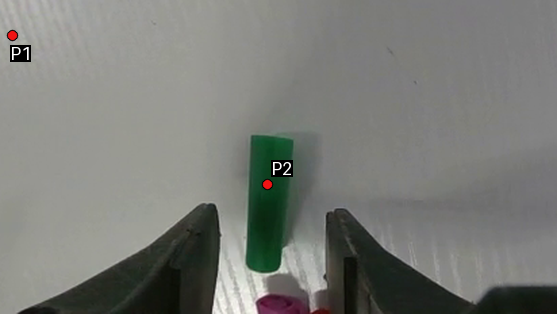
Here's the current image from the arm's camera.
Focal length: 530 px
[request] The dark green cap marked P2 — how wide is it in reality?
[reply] about 1.2 cm
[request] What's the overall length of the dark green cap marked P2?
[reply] about 4.1 cm
